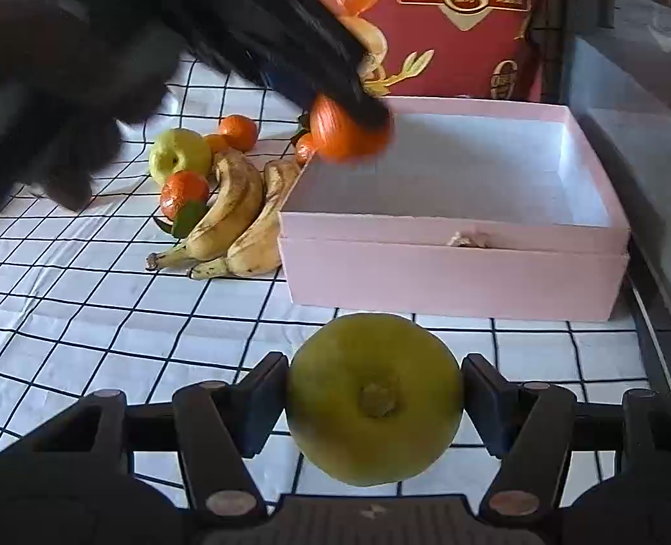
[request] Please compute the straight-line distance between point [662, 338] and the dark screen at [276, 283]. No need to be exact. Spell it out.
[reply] Not in the image.
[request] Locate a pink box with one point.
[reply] [451, 259]
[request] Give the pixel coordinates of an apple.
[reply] [178, 153]
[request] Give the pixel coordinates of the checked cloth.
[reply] [46, 304]
